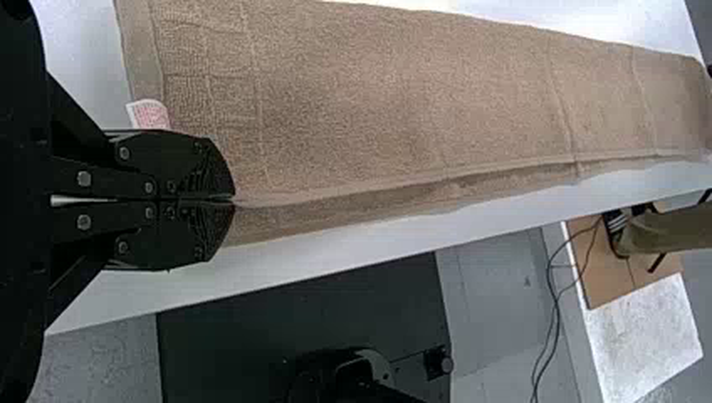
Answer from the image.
How far does the spot at pixel (324,153) lie from the point of view of this shot? Tell me briefly.
25.8cm or so.
How far does the spot at pixel (482,331) lie from the point of view of this shot? Tell me briefly.
135.8cm or so.
How far does the spot at pixel (141,350) lie from the point of view of this shot? Tell me briefly.
90.0cm or so.
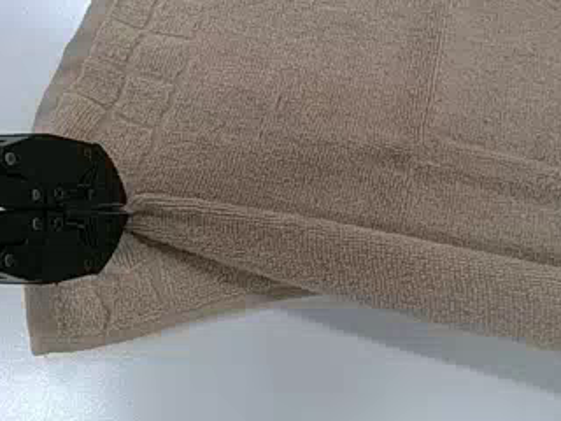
How far does the spot at pixel (211,293) lie from the point of view of this shot? Tell me briefly.
20.4cm or so.
How far does the spot at pixel (263,383) lie from the point of view of this shot? Tell me briefly.
19.6cm or so.
How far does the spot at pixel (525,46) lie from the point of view of this shot? Tell me briefly.
25.1cm or so.
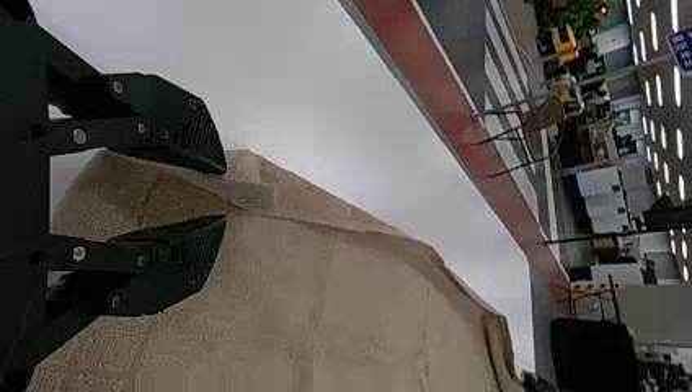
How far does the spot at pixel (371,82) lie from the point of view of this shot? Tell me briefly.
47.3cm or so.
How far does the spot at pixel (513,177) lie from the point of view of this shot? Tell me briefly.
442.1cm or so.
How far does the spot at pixel (446,307) lie from the point of view of this shot? Tell me briefly.
51.1cm or so.
